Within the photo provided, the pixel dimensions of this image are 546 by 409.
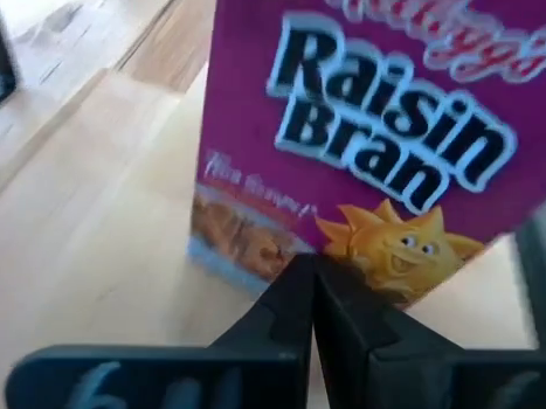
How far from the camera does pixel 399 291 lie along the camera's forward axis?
98 millimetres

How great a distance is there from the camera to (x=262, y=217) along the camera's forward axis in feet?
0.343

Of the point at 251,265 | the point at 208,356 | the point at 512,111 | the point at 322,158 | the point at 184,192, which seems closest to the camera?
the point at 208,356

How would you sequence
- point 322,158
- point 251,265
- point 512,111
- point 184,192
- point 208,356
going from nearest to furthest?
point 208,356 < point 512,111 < point 322,158 < point 251,265 < point 184,192

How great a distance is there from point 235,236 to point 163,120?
9.6 centimetres

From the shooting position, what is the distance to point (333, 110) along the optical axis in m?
0.072

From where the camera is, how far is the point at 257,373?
0.115 ft

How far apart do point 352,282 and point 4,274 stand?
0.115 m

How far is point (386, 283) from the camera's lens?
98 mm

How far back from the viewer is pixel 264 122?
8.2cm

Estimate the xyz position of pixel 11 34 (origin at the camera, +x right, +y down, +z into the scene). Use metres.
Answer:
(-0.136, -0.088, 0.198)

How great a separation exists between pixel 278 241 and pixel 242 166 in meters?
0.026

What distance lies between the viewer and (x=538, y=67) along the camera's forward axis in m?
0.053

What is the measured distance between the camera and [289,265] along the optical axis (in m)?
0.095

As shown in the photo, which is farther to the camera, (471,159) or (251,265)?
(251,265)

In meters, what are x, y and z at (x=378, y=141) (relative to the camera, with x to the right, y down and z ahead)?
(0.020, -0.012, 0.072)

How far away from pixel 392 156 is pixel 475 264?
0.444ft

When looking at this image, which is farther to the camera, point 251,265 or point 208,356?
point 251,265

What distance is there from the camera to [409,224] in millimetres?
82

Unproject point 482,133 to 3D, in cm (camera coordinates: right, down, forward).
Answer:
(3.5, -1.2, 6.2)

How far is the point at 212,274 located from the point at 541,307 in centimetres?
15.0

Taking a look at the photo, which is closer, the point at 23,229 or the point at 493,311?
the point at 23,229
